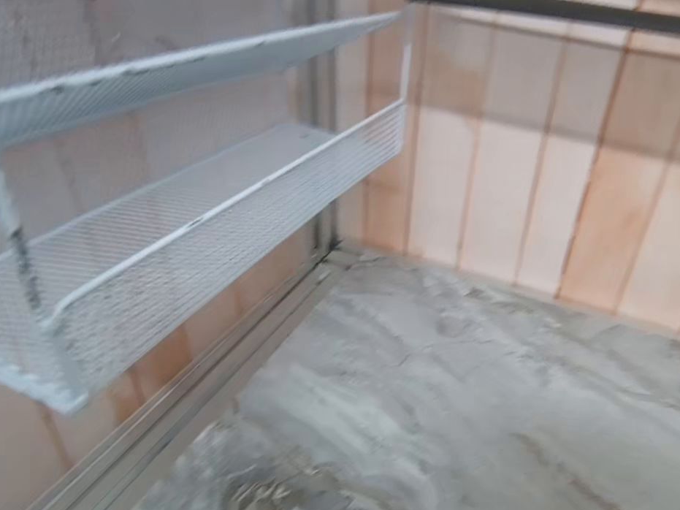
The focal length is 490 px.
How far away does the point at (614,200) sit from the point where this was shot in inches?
16.9 inches.

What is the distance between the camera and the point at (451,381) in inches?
15.1 inches.

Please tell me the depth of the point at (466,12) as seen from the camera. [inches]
17.2 inches.

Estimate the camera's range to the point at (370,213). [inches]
22.5 inches.

